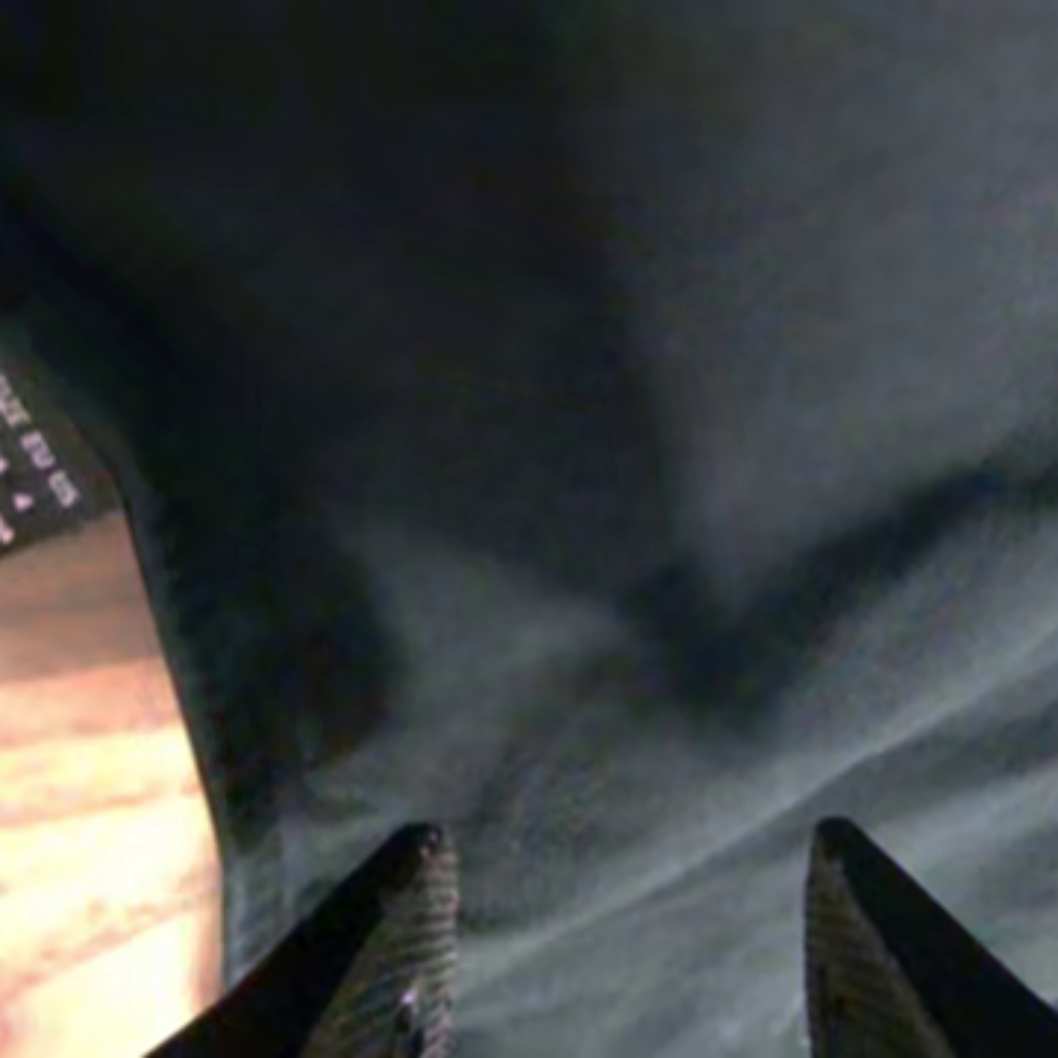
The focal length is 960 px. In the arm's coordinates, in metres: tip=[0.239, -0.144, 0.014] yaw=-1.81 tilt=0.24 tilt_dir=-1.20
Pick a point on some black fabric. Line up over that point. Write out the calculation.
Black fabric: pixel (800, 412)
Going straight down, the gripper lands at: (562, 739)
Gap right in the image ≈ 0.028 m
Gap up in the image ≈ 0.040 m
Image right, in the arm's axes = (cos(yaw), sin(yaw)) = (cos(-1.81), sin(-1.81)) = (-0.237, -0.972)
Image up, in the arm's axes = (-sin(yaw), cos(yaw)) = (0.972, -0.237)
Move = gap right × image right + gap up × image up = 0.028 × (-0.237, -0.972) + 0.040 × (0.972, -0.237) = (0.032, -0.037) m
Target = tip + move = (0.239, -0.144) + (0.032, -0.037) = (0.271, -0.181) m
Distance to move = √(0.032² + (-0.037)²) = 0.049 m
Lined up before moving (within 0.02 m)? 0.049 ≥ 0.02, so no
